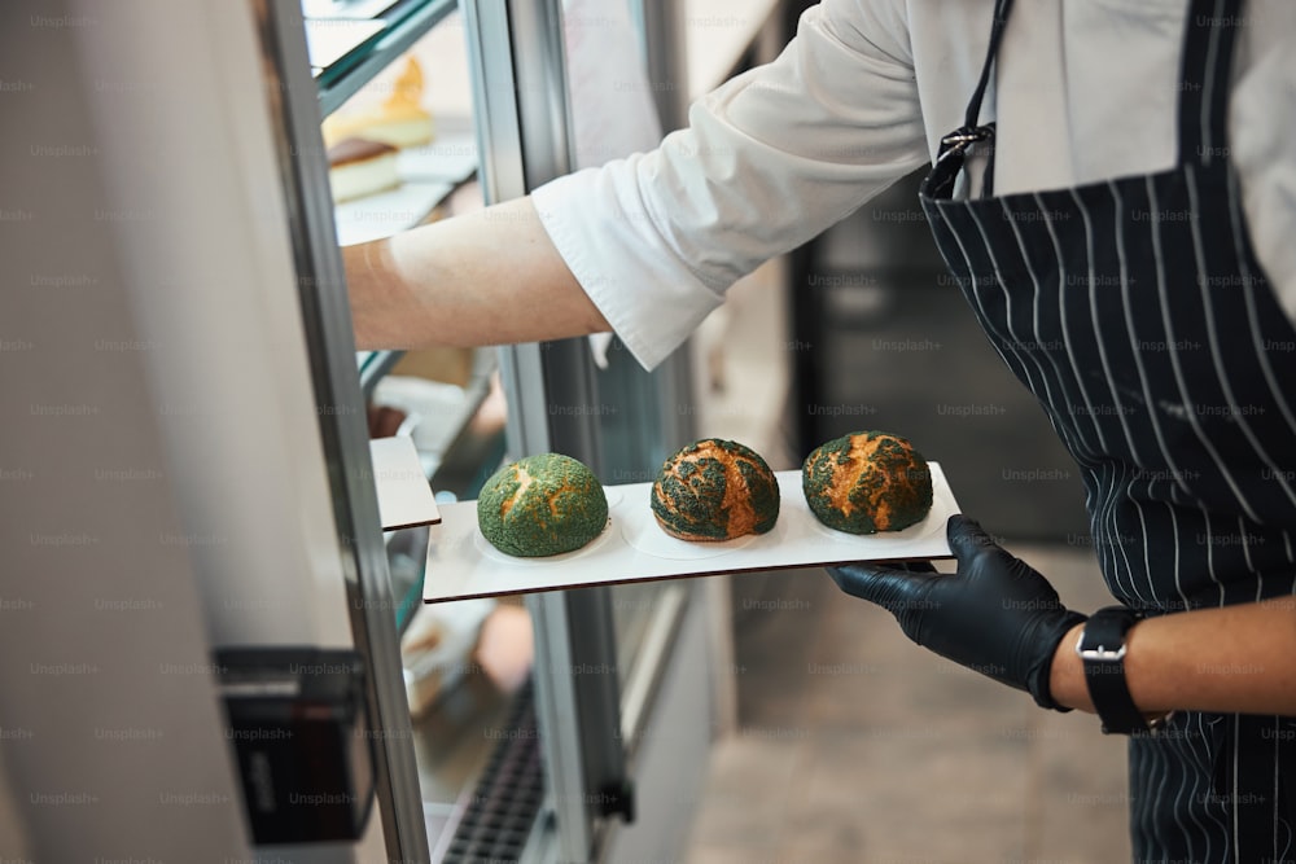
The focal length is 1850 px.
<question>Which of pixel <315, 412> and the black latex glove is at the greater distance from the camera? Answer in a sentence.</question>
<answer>I'd go with the black latex glove.</answer>
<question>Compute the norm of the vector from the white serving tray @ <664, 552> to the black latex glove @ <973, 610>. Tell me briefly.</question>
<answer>Approximately 0.187 metres.</answer>
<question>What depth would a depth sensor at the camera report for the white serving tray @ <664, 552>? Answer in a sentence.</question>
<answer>The depth is 1.118 metres.</answer>
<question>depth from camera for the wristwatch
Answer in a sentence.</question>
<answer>The camera is 1.024 metres from the wristwatch.</answer>
